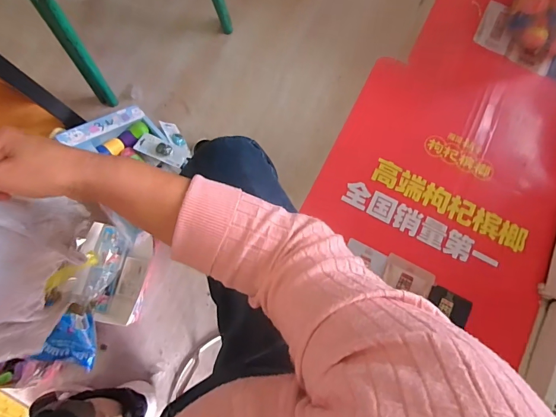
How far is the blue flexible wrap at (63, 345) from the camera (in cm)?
69.5
